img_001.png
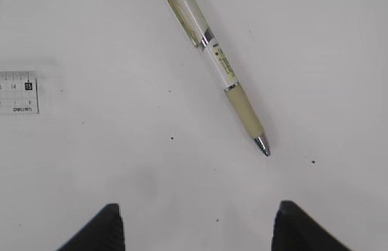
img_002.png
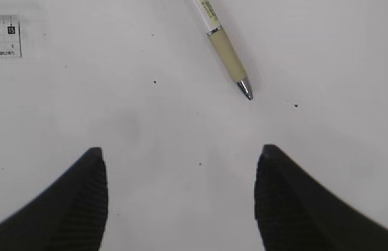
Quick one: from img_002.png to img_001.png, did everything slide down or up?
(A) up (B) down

B

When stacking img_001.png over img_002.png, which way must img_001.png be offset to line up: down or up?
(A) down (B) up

B

